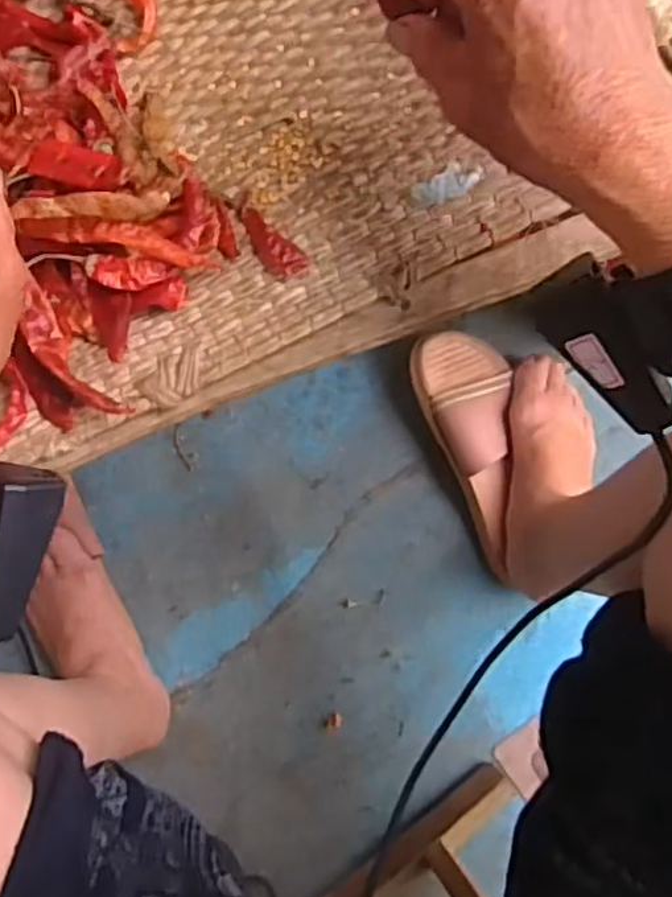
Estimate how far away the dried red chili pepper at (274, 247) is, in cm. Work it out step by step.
Endpoints: (239, 209), (307, 270)
Physical size ≈ 4.4 cm
Apparent size = √((307 − 239)² + (270 − 209)²) = 91 px
Focal length ≈ 810 px
Depth = focal length × physical size ÷ apparent size = 810 × 4.4 ÷ 91 = 39.2 cm
